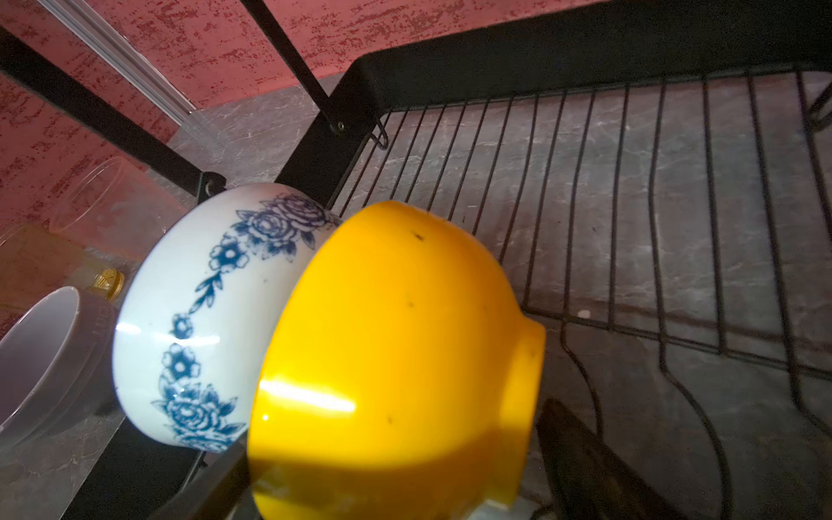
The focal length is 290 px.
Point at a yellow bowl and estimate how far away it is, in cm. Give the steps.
Location: (397, 398)
Edges: (268, 350), (536, 394)
Apparent size = sqrt((536 - 268)**2 + (394 - 350)**2) = 272 px
Real size ~ 6.7 cm
Depth = focal length * real size / apparent size = 290 * 6.7 / 272 = 7.1 cm
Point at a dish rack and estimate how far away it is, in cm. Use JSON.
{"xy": [613, 136], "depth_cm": 19.3}
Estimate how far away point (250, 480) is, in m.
0.074
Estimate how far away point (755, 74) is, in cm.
15.4
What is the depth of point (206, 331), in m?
0.092
